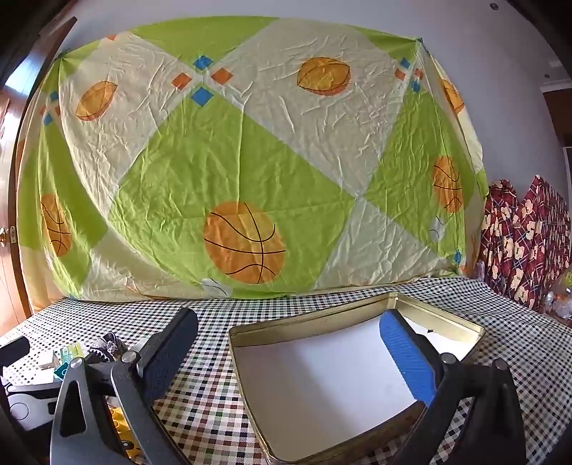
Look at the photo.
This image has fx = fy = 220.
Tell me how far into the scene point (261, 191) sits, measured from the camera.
Maybe 40.5 cm.
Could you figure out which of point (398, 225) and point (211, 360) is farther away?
That would be point (398, 225).
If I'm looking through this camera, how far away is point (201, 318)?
37.7 cm.
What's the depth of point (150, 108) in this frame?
33.0 cm.
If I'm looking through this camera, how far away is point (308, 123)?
The depth is 40.2 cm.
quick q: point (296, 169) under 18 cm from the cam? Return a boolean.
False
